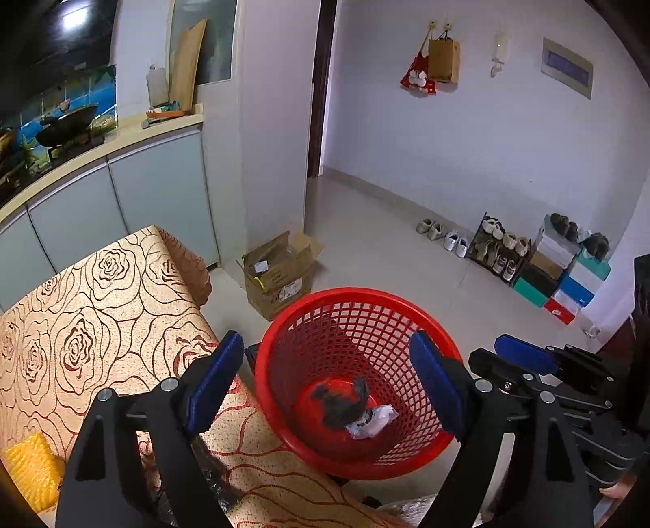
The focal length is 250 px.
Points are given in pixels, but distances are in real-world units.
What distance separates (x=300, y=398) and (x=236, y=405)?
174 mm

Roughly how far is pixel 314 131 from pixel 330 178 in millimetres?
479

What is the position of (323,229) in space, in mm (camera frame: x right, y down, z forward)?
(-6, -258, 1590)

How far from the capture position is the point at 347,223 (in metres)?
1.67

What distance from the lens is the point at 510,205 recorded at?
1.31 meters

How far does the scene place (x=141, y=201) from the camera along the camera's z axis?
2.361ft

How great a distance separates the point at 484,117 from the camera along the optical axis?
114.1cm

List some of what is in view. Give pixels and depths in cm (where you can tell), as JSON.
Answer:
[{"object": "crumpled black bag", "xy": [339, 406], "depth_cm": 29.8}, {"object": "smaller whitish clear wrapper", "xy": [374, 420]}, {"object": "red mesh basket", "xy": [284, 337]}]

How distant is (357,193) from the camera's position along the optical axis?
6.734ft

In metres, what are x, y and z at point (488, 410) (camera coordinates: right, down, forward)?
(0.052, 0.044, 0.057)

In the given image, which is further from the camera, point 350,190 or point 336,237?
point 350,190

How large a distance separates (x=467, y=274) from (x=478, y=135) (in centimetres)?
92.9

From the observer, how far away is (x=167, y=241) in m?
0.38

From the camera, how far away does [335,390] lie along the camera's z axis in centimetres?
33.5

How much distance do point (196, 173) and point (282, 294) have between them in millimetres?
610

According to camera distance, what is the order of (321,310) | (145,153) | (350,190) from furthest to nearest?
(350,190) → (145,153) → (321,310)

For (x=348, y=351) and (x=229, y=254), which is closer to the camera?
(x=348, y=351)

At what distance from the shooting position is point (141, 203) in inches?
28.59
